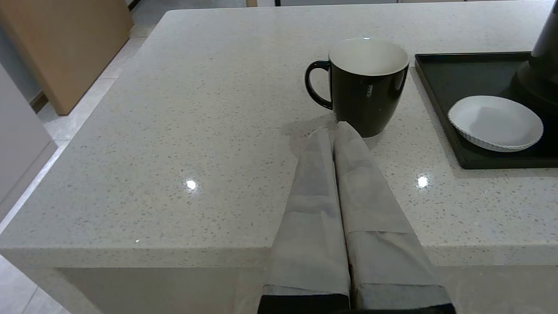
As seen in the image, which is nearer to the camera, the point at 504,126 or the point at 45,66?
the point at 504,126

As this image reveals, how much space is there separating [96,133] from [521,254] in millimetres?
521

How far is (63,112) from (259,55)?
1.933 metres

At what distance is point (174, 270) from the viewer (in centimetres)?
37.5

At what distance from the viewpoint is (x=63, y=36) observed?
2.151 metres

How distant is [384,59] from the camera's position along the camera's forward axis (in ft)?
1.427

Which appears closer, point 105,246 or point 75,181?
point 105,246

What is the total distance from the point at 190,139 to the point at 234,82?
145mm

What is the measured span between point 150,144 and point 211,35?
0.325 metres

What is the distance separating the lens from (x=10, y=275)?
1.414 m

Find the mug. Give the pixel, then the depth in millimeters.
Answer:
(366, 83), 379 millimeters

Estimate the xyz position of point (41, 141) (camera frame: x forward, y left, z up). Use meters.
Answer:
(1.827, 1.164, 0.077)

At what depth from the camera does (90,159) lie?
458 mm

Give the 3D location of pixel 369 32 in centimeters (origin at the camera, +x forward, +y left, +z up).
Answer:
(67.4, -17.6, 24.0)

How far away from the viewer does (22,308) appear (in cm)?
131.2

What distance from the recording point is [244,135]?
47.0 cm

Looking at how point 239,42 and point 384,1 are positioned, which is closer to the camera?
point 239,42

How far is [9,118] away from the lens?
163.8cm
